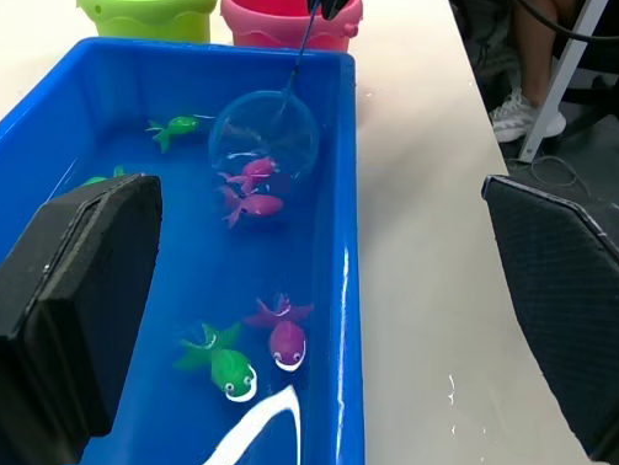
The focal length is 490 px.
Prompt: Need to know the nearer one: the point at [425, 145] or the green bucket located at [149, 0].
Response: The green bucket located at [149, 0].

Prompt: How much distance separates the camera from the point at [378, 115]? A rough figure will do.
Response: 16 inches.

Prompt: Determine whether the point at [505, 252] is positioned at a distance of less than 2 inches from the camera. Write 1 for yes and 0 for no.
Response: 0

